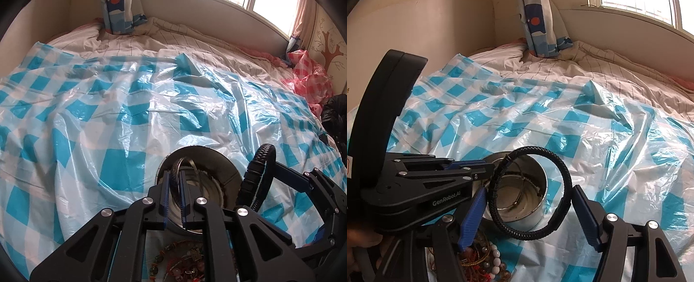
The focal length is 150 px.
**Which one is closer to the lens, the tin at (529, 216) or the spot at pixel (521, 232), in this image? Answer in a sentence.**
Between the spot at pixel (521, 232) and the tin at (529, 216), the nearer to the camera turns out to be the spot at pixel (521, 232).

**Check the photo: how much farther is the spot at pixel (464, 82) than the spot at pixel (408, 184) (cm)? Answer in a sentence.**
The range offset of the spot at pixel (464, 82) beyond the spot at pixel (408, 184) is 47 cm.

**i need the depth for the spot at pixel (549, 181)
Report lengths in cm. Answer in a sentence.**
The picture puts the spot at pixel (549, 181) at a depth of 21 cm.

**Assess if the spot at pixel (641, 217) is at a larger distance from the camera than the spot at pixel (521, 121).**
nope

**What's the depth to the spot at pixel (546, 207) (cm)? Answer in a sentence.**
Relative to the camera, the spot at pixel (546, 207) sits at a depth of 18 cm.

**What is the distance between the spot at pixel (521, 232) and the tin at (529, 216), measured point to point (cm)? Answer in a sentence.**
The segment joining the spot at pixel (521, 232) and the tin at (529, 216) has a length of 2 cm.

**how far is it the spot at pixel (549, 181) to the spot at pixel (641, 217)
Report lengths in cm. Answer in a sentence.**
The estimated distance from the spot at pixel (641, 217) to the spot at pixel (549, 181) is 14 cm.

**Between the spot at pixel (546, 207) and the spot at pixel (464, 82), how far is it (cm)? Answer in a sentence.**
Going straight from the spot at pixel (464, 82) to the spot at pixel (546, 207) covers 54 cm.

